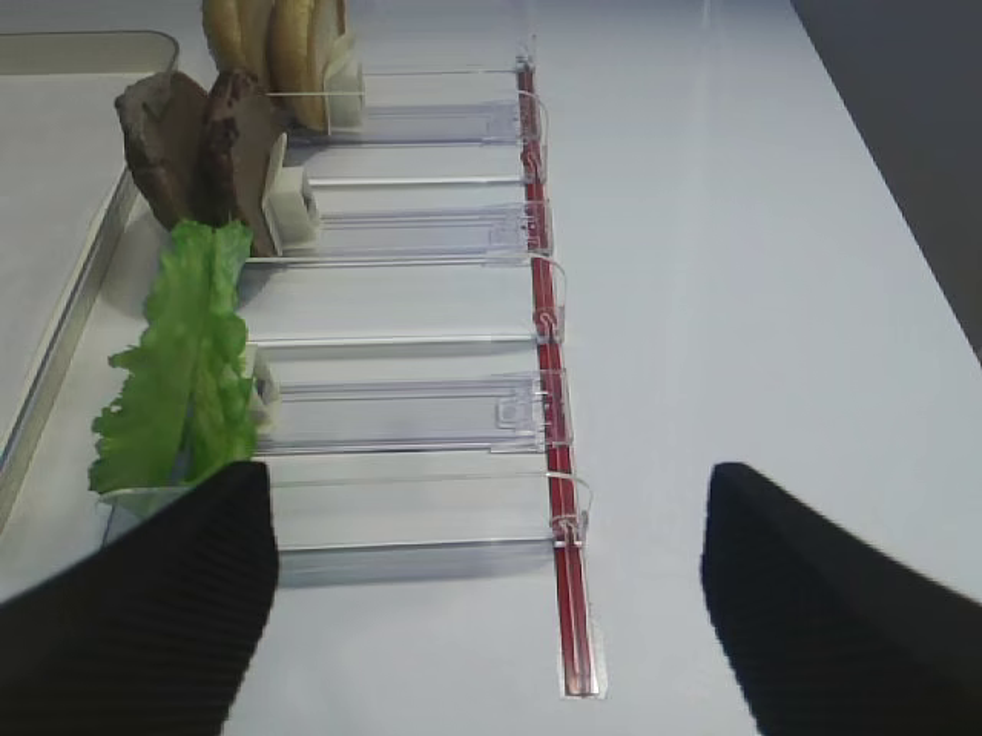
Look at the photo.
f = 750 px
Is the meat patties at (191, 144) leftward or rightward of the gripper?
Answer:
The answer is left.
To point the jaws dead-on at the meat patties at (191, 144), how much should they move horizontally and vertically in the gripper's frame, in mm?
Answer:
It's 137mm to the left and 26mm up in the gripper's frame.
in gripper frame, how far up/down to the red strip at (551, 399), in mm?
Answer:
The up/down offset of the red strip at (551, 399) from the tool axis, in the gripper's own frame, is 81mm down.
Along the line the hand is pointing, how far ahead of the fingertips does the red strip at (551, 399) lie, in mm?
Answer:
Estimated 205mm.
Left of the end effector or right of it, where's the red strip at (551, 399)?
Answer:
Right, that's it.
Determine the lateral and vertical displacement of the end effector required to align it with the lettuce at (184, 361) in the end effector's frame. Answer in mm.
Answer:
In the tool frame, pointing the fingers straight at the lettuce at (184, 361) calls for a shift of 106mm to the left and 33mm down.
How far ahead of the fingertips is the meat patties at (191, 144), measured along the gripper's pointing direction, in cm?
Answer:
About 25.1cm, forward only.
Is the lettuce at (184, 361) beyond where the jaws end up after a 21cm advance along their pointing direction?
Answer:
no
